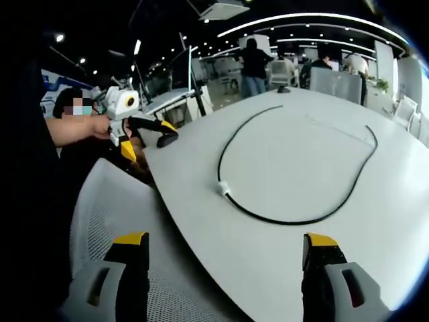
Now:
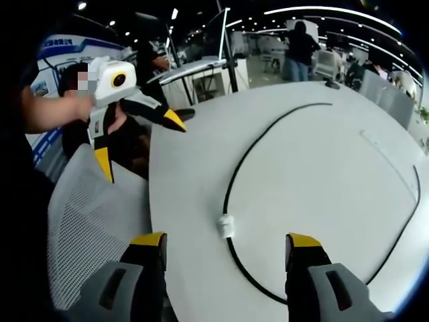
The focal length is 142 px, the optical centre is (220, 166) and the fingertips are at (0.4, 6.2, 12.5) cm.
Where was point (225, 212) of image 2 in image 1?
[220, 180]
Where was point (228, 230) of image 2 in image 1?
[225, 189]
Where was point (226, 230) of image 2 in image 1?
[223, 189]
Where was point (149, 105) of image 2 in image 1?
[150, 119]
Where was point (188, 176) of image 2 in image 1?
[185, 171]
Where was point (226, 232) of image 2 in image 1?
[224, 190]
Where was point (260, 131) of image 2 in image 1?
[231, 135]
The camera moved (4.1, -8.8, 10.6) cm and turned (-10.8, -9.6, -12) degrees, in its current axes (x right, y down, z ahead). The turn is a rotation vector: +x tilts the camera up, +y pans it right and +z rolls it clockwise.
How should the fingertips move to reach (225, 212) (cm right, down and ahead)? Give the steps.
Match in image 1: (220, 180)
Lens distortion: small
Corrected for the turn = (220, 180) rotated by (10.8, 9.6, 12) degrees = (244, 156)
Shift in y = 156 − 212 = -56 px
Pixels from centre = 156 − 166 = -10 px
Depth = (focal length × move down − pixels from centre × move ahead) / shift = (142 × (-8.8) − (-10) × 10.6) / (-56) = (-1249.6 − (-106)) / (-56) = -1143.6 / (-56) = 20.4 cm
Right of the camera = (x − centre x) × depth / focal length = (225 − 220) × 20.4 / 142 = 0.7 cm
Down from the camera = (y − centre y) × depth / focal length = (212 − 166) × 20.4 / 142 = 6.6 cm
From the fingertips = (right, down, depth) − fingertips = (0.7, 6.6, 20.4) − (0.4, 6.2, 12.5) = (0.3, 0.4, 7.9) cm
Would closing now pinch that exact spot? no
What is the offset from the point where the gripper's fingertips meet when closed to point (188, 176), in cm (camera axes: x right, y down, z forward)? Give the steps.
Match in image 1: (185, 171)
Lens distortion: small
Corrected for the turn = (185, 171) rotated by (10.8, 9.6, 12) degrees = (212, 140)
Shift in y = 140 − 176 = -36 px
Pixels from centre = 140 − 166 = -26 px
Depth = (focal length × move down − pixels from centre × move ahead) / shift = (142 × (-8.8) − (-26) × 10.6) / (-36) = (-1249.6 − (-275.6)) / (-36) = -974 / (-36) = 27.1 cm
Right of the camera ≈ -6.3 cm
Down from the camera ≈ 1.8 cm
From the fingertips = (right, down, depth) − fingertips = (-6.3, 1.8, 27.1) − (0.4, 6.2, 12.5) = (-6.7, -4.4, 14.6) cm
Would closing now pinch that exact spot? no
